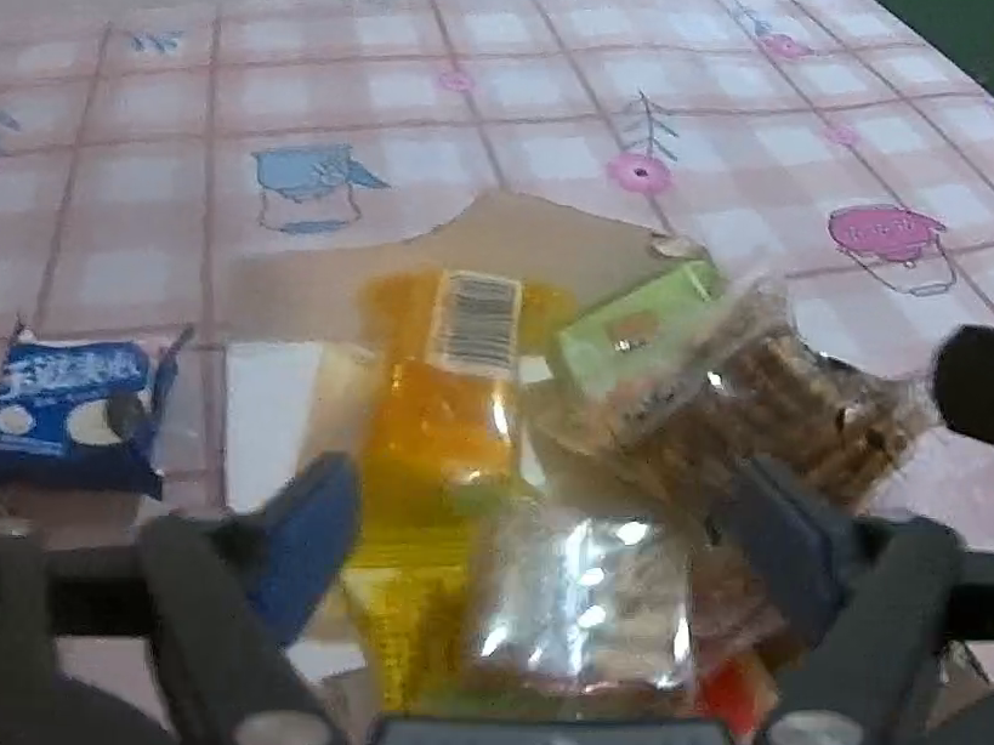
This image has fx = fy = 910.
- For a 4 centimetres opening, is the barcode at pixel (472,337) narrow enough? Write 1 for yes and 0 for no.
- 1
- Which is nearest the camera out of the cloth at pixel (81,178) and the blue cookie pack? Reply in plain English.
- The blue cookie pack, I think.
